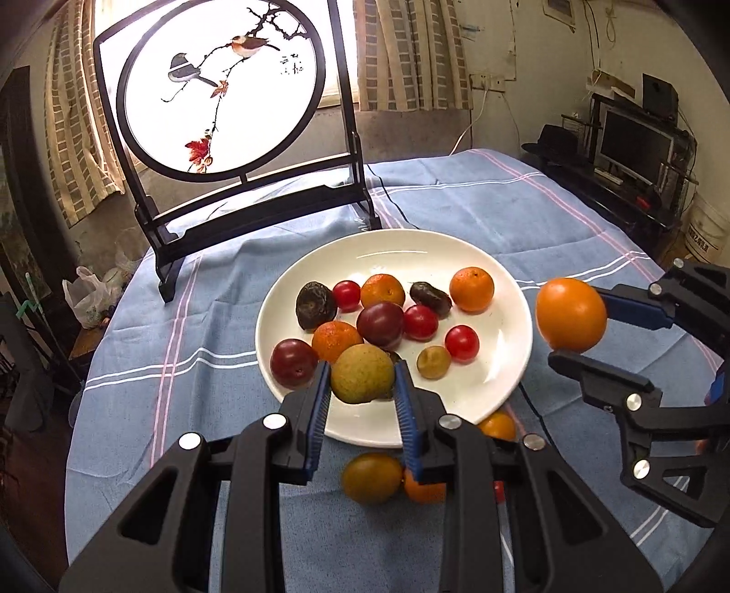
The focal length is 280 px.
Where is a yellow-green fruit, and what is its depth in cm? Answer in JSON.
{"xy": [362, 373], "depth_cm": 10.8}
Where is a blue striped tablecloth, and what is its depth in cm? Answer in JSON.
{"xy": [525, 205], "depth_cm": 42.5}
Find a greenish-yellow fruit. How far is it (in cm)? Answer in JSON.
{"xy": [372, 477], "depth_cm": 15.0}
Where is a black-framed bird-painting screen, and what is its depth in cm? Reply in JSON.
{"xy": [219, 87], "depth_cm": 25.7}
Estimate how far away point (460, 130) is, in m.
0.98
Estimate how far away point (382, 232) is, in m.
0.34
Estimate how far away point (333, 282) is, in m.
0.32
